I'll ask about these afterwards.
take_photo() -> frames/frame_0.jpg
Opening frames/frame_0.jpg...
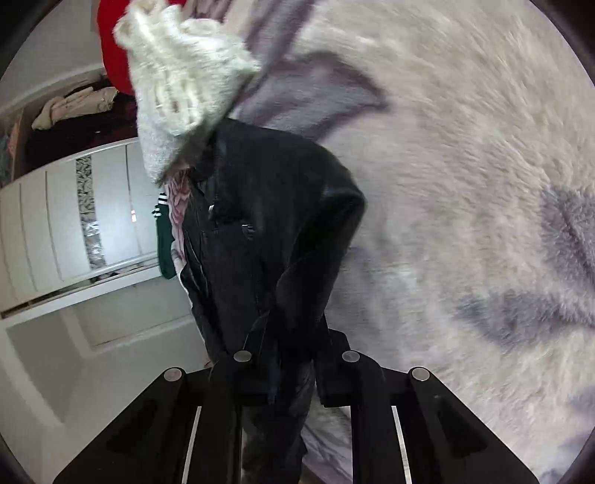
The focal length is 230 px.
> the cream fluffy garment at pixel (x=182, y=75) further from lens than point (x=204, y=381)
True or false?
True
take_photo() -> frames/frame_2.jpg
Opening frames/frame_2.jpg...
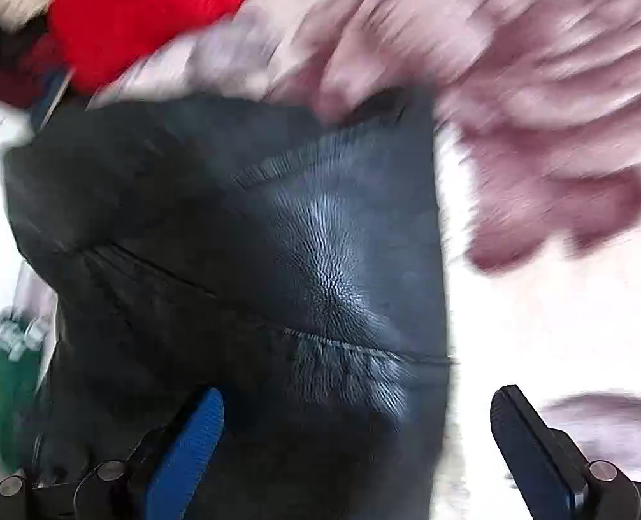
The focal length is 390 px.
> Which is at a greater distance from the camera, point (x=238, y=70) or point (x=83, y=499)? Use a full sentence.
Between point (x=238, y=70) and point (x=83, y=499), the greater distance from the camera belongs to point (x=238, y=70).
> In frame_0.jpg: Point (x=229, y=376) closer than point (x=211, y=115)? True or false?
True
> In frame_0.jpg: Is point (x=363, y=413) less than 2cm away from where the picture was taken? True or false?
False
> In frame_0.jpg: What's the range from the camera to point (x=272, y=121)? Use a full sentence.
Point (x=272, y=121) sits 16.6cm from the camera.
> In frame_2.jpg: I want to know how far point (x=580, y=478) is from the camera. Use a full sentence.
Point (x=580, y=478) is at a depth of 6.6cm.
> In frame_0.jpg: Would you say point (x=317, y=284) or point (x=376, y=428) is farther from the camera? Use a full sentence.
Of the pair point (x=317, y=284) and point (x=376, y=428), the one farther out is point (x=317, y=284).
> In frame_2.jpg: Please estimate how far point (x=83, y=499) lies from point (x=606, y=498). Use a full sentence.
Measured point to point, point (x=83, y=499) and point (x=606, y=498) are 11.9cm apart.
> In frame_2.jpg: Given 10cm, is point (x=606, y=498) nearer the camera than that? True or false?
True
